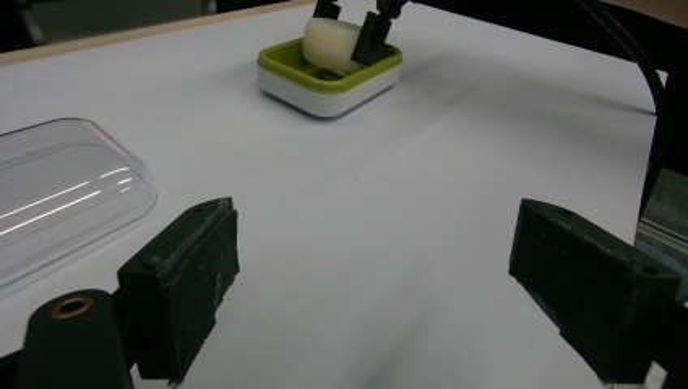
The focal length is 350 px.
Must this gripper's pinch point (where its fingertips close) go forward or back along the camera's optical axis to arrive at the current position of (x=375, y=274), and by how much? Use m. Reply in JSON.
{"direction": "forward", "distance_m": 0.086}

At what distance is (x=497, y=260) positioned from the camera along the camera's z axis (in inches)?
8.52

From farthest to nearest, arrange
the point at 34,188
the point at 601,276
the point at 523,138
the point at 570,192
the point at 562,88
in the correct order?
the point at 562,88
the point at 523,138
the point at 570,192
the point at 34,188
the point at 601,276

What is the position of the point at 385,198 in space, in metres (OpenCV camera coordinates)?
(0.029, 0.003, 0.245)

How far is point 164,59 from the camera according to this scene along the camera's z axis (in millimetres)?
361

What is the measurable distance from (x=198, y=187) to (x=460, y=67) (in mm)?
351

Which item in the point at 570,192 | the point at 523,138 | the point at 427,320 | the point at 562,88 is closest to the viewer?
the point at 427,320

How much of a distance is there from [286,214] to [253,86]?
17.3 centimetres

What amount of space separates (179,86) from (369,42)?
179mm

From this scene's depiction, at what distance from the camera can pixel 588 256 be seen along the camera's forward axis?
0.08 metres

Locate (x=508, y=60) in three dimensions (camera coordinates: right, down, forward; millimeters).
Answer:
(223, -182, 476)

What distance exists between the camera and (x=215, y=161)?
0.835 ft

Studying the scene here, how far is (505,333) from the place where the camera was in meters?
0.18

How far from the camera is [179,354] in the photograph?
6.9cm

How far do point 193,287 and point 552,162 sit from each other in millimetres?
317

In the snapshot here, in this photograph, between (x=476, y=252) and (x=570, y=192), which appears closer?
(x=476, y=252)

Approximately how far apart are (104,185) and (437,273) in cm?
21.0

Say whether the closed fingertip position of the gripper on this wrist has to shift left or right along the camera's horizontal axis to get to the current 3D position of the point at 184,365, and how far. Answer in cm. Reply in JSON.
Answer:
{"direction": "left", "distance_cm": 4.2}

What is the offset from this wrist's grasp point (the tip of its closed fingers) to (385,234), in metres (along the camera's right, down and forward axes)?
(0.016, 0.017, 0.109)

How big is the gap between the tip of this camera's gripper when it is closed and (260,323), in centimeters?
9.4

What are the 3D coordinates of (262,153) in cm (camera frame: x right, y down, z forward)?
(-6.2, -3.2, 26.7)

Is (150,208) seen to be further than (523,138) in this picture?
No

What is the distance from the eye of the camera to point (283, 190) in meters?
0.24

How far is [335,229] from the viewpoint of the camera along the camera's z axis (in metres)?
0.22

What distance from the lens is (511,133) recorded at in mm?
332

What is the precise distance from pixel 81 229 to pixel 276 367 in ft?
0.44
